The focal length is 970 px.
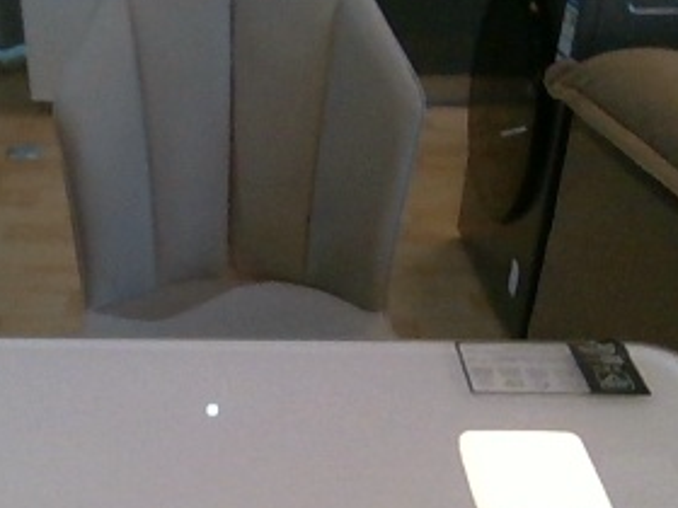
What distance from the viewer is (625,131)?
1679 mm

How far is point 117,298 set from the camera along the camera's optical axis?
1.352m

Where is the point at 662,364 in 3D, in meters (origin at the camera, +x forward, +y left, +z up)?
(0.833, -0.261, -0.092)

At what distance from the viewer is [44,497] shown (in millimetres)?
615

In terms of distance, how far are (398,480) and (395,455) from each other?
2.8 centimetres

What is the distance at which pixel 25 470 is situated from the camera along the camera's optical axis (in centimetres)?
63.9

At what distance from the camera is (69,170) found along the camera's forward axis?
4.074 feet

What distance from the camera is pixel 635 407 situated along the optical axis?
771 mm

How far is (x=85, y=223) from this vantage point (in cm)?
127.7

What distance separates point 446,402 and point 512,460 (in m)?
0.078

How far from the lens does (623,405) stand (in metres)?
0.773

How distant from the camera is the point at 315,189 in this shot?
4.386 feet

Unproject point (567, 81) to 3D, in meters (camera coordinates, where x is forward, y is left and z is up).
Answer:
(1.895, -0.406, 0.308)

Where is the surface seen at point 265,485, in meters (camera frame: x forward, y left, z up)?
(0.647, 0.050, -0.157)
